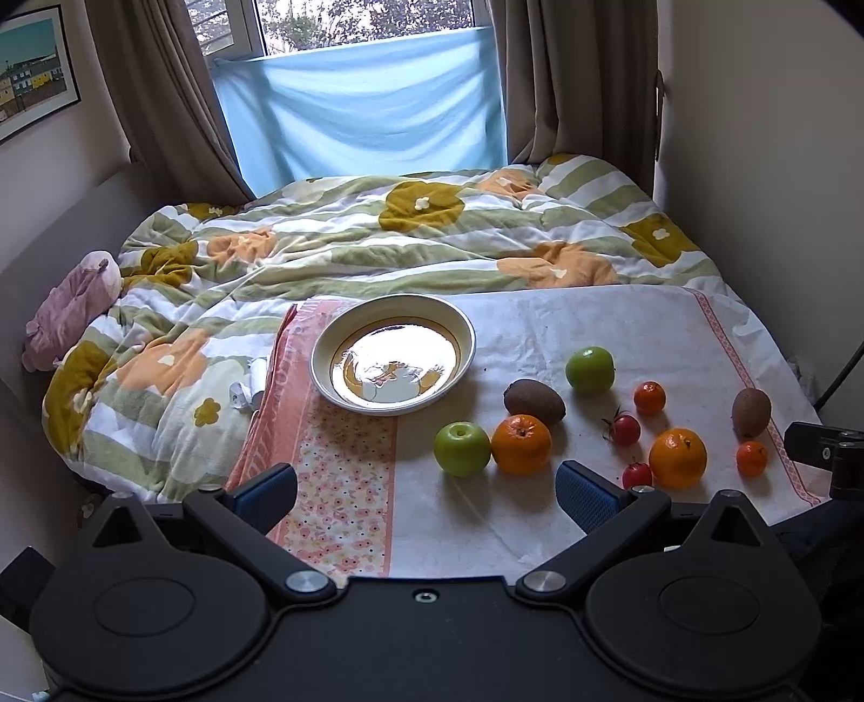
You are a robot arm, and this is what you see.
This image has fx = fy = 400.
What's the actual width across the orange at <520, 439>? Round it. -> 6 cm
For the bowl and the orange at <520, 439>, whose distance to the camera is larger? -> the bowl
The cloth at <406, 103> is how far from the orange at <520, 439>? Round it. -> 154 cm
